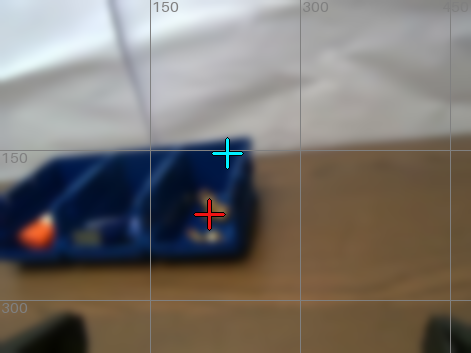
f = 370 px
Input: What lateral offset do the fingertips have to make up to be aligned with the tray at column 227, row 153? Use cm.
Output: Left: 4.8 cm
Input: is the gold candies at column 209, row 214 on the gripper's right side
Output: No
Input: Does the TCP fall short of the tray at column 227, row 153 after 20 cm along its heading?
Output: Yes
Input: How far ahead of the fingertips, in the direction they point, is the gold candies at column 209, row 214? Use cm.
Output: 32.4 cm
